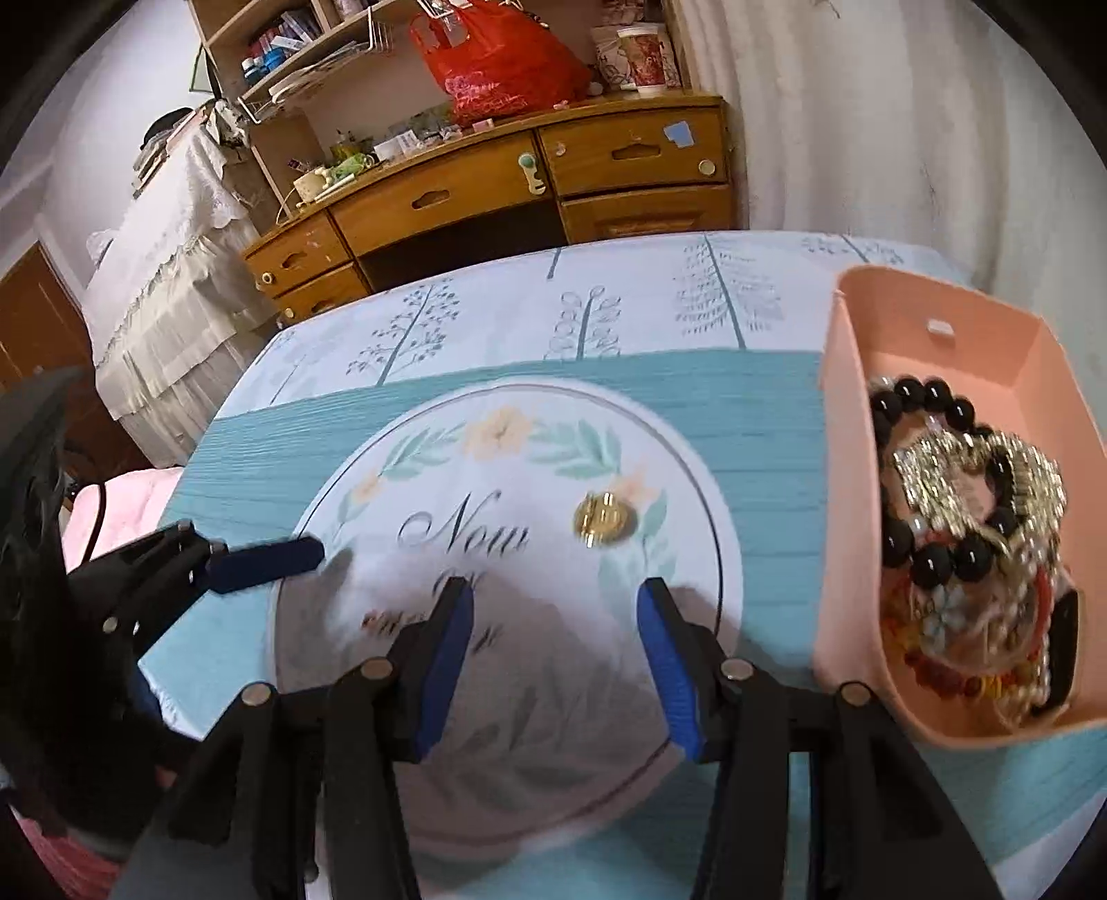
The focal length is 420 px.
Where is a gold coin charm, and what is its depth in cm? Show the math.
Position in the image: (601, 520)
Endpoints: (573, 521), (633, 518)
Span in the image = sqrt((633 - 573)^2 + (521 - 518)^2) = 60 px
Physical span: about 2.1 cm
Distance from the camera = focal length * physical span / span in the image = 420 * 2.1 / 60 = 14.7 cm
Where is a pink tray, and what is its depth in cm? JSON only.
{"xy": [893, 323], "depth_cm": 13.9}
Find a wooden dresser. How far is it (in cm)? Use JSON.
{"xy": [609, 167], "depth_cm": 61.5}
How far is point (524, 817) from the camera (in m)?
0.095
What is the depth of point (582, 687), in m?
0.117
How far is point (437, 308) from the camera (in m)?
0.282
